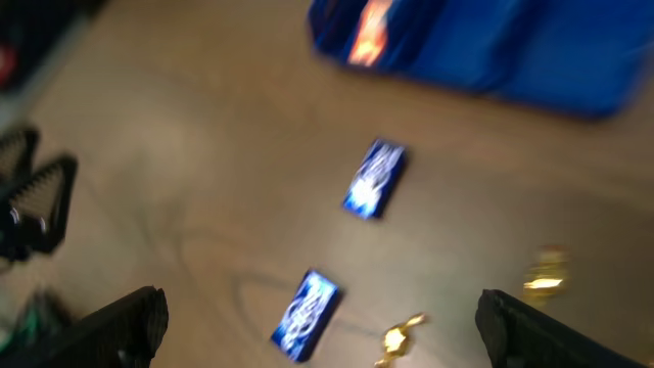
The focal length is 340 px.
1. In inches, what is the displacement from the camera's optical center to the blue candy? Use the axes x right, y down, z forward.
(1.9, -0.3, 12.8)
